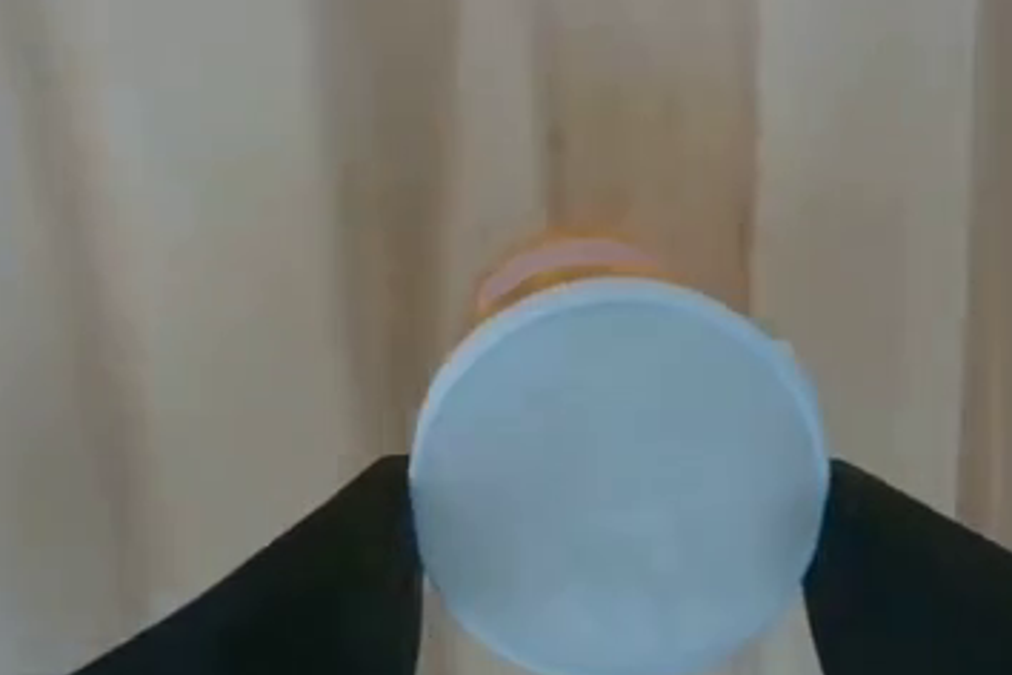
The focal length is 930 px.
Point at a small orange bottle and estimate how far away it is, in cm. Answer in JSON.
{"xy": [618, 510], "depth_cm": 9.6}
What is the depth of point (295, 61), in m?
0.19
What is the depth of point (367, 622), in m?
0.08
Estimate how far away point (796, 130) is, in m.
0.19
